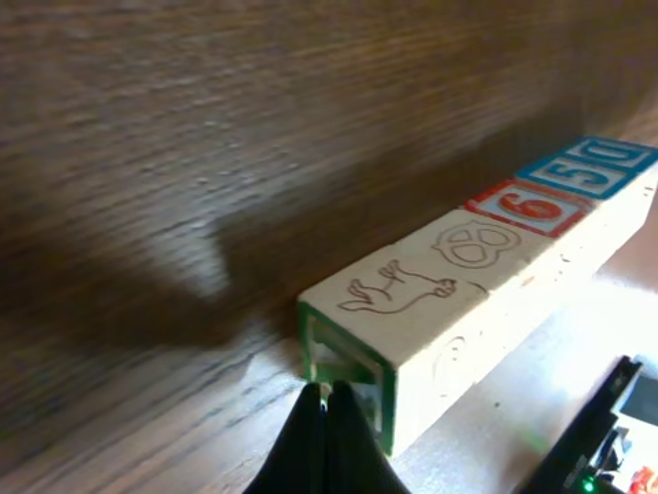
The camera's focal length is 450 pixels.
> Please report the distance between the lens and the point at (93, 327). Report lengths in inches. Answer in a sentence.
Seen from the camera, the point at (93, 327) lies at a depth of 2.8 inches.
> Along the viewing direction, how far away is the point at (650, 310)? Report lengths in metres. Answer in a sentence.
The camera sees the point at (650, 310) at a depth of 0.520 metres.
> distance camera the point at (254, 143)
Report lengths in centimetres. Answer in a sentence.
Seen from the camera, the point at (254, 143) lies at a depth of 7.9 centimetres.
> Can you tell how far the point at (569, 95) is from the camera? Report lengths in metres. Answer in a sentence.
Measured from the camera, the point at (569, 95) is 0.160 metres away.
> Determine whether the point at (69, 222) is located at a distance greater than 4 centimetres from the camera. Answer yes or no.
yes
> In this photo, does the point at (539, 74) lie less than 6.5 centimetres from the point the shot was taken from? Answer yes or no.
no
